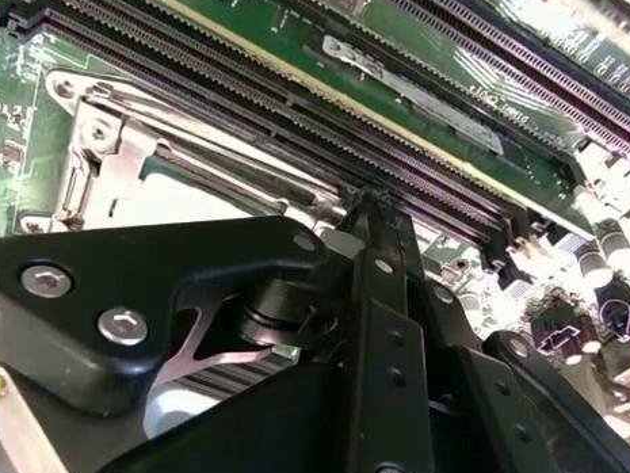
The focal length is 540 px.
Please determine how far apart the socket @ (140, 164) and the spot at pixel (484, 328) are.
0.128m

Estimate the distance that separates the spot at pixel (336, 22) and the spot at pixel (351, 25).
0.005m

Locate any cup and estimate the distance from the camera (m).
not in view

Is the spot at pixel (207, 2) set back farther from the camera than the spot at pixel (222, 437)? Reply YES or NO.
YES

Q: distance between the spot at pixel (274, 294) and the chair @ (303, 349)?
not in this picture

